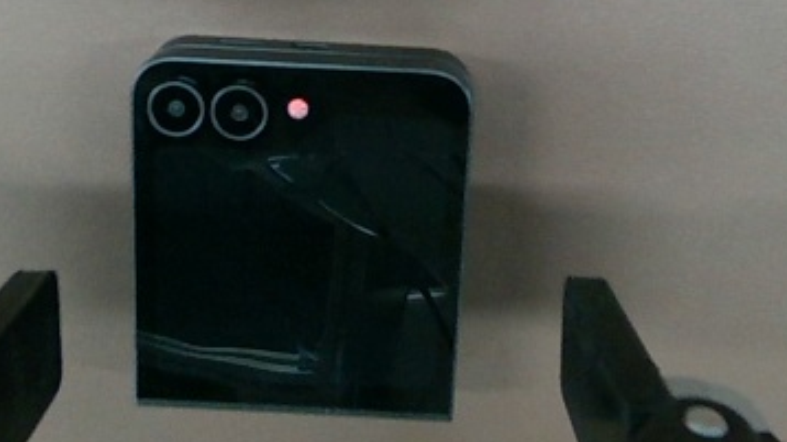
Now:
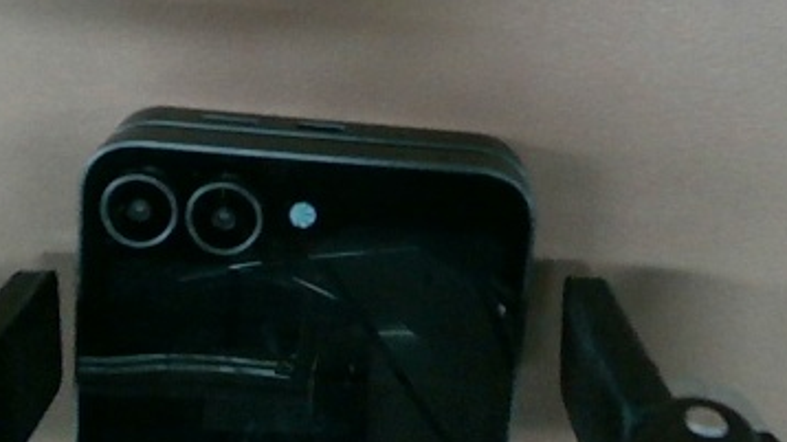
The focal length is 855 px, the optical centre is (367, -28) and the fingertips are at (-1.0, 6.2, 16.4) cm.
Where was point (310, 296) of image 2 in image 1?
[306, 170]
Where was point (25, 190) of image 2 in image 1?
[89, 101]
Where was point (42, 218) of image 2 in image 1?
[102, 125]
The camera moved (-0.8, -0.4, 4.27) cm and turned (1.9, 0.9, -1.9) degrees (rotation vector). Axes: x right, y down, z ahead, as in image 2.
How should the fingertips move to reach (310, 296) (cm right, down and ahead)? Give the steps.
In image 1: (306, 170)
Lens distortion: small
Corrected for the turn = (306, 170) rotated by (-1.9, -0.9, 1.9) degrees = (285, 198)
Disparity in y = 198 - 296 = -98 px
Pixels from centre = 198 - (-28) = 226 px
Depth = (focal length · move down - pixels from centre · move ahead) / disparity = (855 · (-0.4) - 226 · 4.27) / (-98) = (-342 - 965.02) / (-98) = -1307.02 / (-98) = 13.3 cm
Right of the camera = (x - centre x) · depth / focal length = (310 - 367) · 13.3 / 855 = -0.9 cm
Down from the camera = (y - centre y) · depth / focal length = (296 - (-28)) · 13.3 / 855 = 5.0 cm
From the fingertips = (right, down, depth) - fingertips = (-0.9, 5.0, 13.3) - (-1.0, 6.2, 16.4) = (0.1, -1.2, -3.1) cm
Would closing now pinch that exact spot? maybe
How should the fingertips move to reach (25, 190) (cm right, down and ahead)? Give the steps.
In image 1: (89, 101)
Lens distortion: small
Corrected for the turn = (89, 101) rotated by (-1.9, -0.9, 1.9) degrees = (68, 121)
Disparity in y = 121 - 190 = -69 px
Pixels from centre = 121 - (-28) = 149 px
Depth = (focal length · move down - pixels from centre · move ahead) / disparity = (855 · (-0.4) - 149 · 4.27) / (-69) = (-342 - 636.23) / (-69) = -978.23 / (-69) = 14.2 cm
Right of the camera = (x - centre x) · depth / focal length = (25 - 367) · 14.2 / 855 = -5.7 cm
Down from the camera = (y - centre y) · depth / focal length = (190 - (-28)) · 14.2 / 855 = 3.6 cm
From the fingertips = (right, down, depth) - fingertips = (-5.7, 3.6, 14.2) - (-1.0, 6.2, 16.4) = (-4.7, -2.6, -2.2) cm
Would closing now pinch that exact spot? no
